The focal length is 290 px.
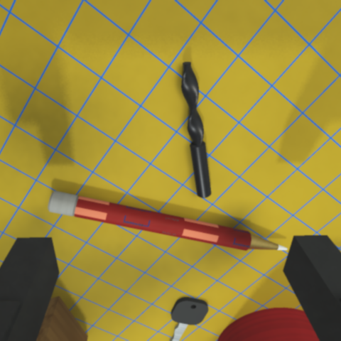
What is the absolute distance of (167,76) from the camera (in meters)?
0.132

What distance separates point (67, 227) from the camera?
167mm

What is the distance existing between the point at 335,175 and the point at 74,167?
14.2 centimetres

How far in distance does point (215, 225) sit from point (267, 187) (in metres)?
0.036

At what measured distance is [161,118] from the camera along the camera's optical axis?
14.1 centimetres

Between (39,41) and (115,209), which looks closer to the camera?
(39,41)

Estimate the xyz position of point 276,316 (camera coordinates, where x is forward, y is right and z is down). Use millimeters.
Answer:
(206, 74, 103)

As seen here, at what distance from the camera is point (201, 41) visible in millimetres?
126

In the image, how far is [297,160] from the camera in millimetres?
157

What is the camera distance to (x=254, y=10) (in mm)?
122

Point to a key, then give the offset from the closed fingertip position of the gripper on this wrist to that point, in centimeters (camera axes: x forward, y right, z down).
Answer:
[187, 314], offset (8.1, 1.1, 6.7)

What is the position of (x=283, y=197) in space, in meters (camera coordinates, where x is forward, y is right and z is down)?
(0.168, 0.064, 0.016)

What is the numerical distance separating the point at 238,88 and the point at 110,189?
8.4 cm

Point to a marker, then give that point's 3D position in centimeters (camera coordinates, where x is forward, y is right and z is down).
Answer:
[156,222], at (15.6, -0.8, 2.9)

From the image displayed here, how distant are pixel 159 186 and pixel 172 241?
4.0 cm

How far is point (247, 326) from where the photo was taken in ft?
0.677

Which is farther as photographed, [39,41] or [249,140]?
[249,140]

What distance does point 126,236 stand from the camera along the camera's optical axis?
0.173 meters
